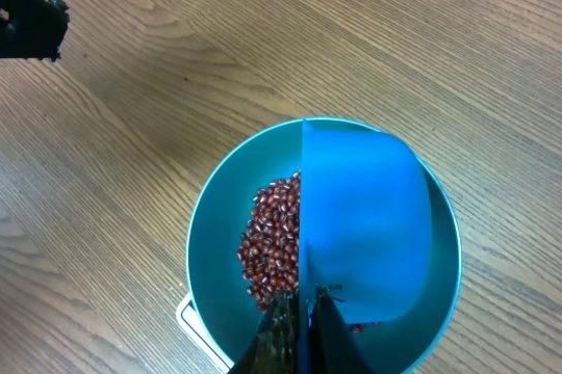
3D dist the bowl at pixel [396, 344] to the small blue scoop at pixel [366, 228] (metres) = 0.133
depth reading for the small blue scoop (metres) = 0.113
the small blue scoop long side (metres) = 0.072
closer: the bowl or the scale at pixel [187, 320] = bowl
